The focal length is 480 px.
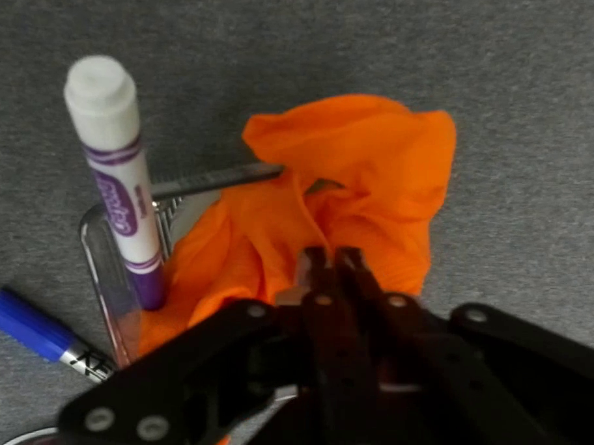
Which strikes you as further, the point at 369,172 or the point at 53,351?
the point at 53,351

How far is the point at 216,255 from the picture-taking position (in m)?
0.190

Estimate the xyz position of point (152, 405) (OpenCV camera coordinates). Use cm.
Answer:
(-2.6, 3.4, 8.5)

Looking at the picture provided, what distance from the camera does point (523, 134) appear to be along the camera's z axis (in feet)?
0.960

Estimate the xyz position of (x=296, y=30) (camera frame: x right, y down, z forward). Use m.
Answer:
(-0.001, -0.094, 0.235)

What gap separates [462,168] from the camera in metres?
0.289

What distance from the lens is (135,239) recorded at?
0.494 ft

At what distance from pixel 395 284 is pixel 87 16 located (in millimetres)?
174

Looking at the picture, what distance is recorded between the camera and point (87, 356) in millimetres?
249

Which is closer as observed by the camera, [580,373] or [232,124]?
[580,373]

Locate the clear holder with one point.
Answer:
(218, 179)

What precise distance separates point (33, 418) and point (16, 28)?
211 millimetres

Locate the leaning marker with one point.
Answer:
[117, 188]

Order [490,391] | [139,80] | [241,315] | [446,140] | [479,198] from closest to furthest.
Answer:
[490,391] < [241,315] < [446,140] < [139,80] < [479,198]

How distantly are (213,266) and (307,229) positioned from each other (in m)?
0.044

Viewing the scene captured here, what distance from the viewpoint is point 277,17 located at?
23.0 centimetres

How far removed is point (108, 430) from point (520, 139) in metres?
0.281

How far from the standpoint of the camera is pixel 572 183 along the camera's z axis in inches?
12.36

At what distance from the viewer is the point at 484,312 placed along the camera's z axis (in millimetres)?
125
